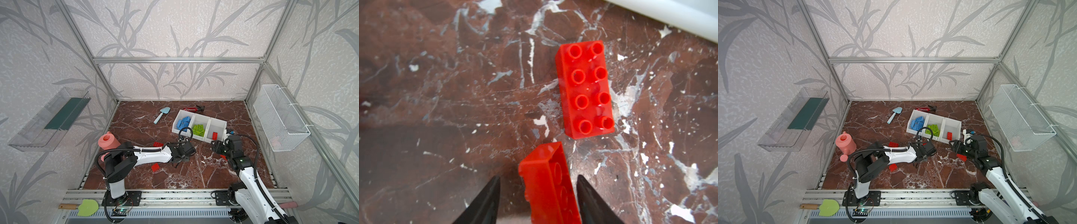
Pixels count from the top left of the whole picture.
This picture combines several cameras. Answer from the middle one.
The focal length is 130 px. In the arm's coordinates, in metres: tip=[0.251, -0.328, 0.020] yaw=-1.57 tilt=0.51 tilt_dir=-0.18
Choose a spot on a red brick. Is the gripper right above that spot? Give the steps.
Red brick: at (545, 186)
Going straight down, the gripper lands at: (536, 184)
Error right in the picture: about 0.003 m
Error up in the picture: about 0.010 m
Picture right, in the arm's axes = (cos(yaw), sin(yaw)) = (cos(-1.57), sin(-1.57)) = (0.001, -1.000)
Picture up, in the arm's axes = (-sin(yaw), cos(yaw)) = (1.000, 0.001)
Move = error right * picture right + error up * picture up = 0.003 * (0.001, -1.000) + 0.010 * (1.000, 0.001) = (0.010, -0.003) m
New position = tip + move = (0.251, -0.328) + (0.010, -0.003) = (0.261, -0.331) m
Length of the move = sqrt(0.010^2 + (-0.003)^2) = 0.010 m
Lined up (within 0.02 m)? 0.010 < 0.02, so yes
